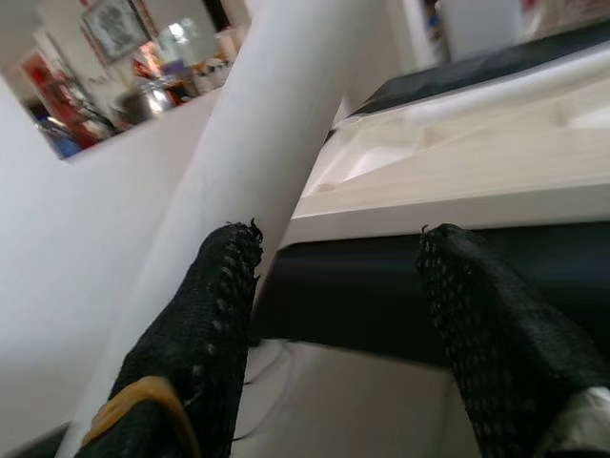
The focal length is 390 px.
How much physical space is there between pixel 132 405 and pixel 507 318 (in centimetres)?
5.9

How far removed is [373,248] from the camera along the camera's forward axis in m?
0.355

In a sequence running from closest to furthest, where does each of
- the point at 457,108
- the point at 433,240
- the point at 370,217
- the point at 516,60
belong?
the point at 433,240 → the point at 370,217 → the point at 457,108 → the point at 516,60

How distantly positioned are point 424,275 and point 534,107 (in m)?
0.451

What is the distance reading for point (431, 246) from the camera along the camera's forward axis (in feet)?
0.297

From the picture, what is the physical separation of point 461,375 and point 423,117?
1.686 ft

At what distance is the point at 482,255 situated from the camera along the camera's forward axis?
0.075 meters

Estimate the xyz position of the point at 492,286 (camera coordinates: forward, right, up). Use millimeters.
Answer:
(67, 32, -11)

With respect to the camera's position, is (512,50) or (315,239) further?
(512,50)

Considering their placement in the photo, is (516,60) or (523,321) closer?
(523,321)

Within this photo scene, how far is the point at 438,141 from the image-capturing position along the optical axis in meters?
0.486

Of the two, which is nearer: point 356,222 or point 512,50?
point 356,222

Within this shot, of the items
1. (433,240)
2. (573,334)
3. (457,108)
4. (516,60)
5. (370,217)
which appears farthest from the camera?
(516,60)

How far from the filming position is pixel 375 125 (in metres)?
0.604

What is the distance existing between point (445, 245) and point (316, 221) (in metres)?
0.300

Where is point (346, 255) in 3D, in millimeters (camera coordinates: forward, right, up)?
(364, 37, -29)

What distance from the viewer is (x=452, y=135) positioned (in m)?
0.470

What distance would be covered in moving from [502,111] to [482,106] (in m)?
0.029

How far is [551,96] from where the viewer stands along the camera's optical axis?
1.486 feet

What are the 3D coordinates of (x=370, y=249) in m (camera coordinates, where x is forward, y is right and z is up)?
(0.355, 0.058, -0.023)

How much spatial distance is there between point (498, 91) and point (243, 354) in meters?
0.525

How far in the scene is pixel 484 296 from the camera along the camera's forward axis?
2.65 inches

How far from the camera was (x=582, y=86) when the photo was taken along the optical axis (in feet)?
1.448
